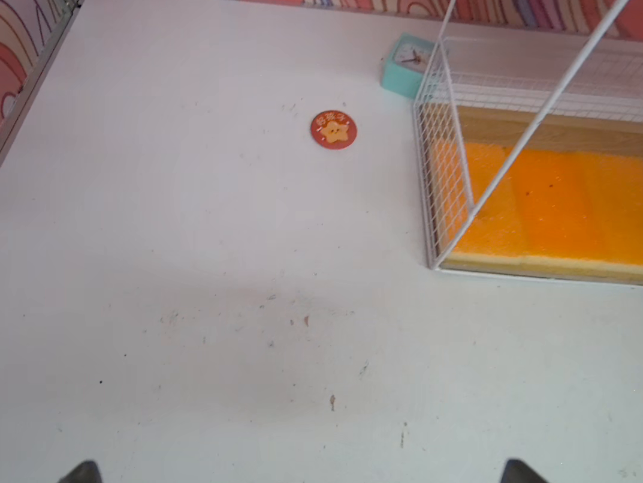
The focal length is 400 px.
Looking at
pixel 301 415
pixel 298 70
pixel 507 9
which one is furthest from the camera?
pixel 507 9

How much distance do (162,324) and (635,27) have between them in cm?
71.9

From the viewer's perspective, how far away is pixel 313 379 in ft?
1.023

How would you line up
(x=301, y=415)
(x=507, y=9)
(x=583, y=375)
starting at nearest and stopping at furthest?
(x=301, y=415) → (x=583, y=375) → (x=507, y=9)

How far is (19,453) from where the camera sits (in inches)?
10.40

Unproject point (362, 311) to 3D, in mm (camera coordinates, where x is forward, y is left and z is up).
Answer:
(344, -34, -56)

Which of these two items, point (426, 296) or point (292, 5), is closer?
point (426, 296)

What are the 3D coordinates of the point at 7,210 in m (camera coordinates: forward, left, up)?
(0.353, 0.288, 0.026)

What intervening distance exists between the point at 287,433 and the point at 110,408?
13.2 centimetres

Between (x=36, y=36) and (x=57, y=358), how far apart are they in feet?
1.385

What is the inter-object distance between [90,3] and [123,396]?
0.469m

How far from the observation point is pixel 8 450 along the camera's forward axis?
0.264 meters

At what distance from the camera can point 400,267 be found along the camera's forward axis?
36.8 cm

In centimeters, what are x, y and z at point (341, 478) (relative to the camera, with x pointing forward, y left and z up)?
(28.1, -1.4, -15.8)

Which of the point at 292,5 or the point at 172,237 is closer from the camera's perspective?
the point at 172,237

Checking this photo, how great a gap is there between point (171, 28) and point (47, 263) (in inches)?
12.35

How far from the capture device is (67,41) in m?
0.468

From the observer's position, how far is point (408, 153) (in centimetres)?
43.4

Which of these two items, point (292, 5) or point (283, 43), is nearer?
point (283, 43)

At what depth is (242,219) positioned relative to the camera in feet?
1.229

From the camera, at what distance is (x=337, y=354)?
32.4 centimetres

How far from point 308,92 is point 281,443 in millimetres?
345

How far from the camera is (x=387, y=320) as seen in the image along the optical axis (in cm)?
34.2
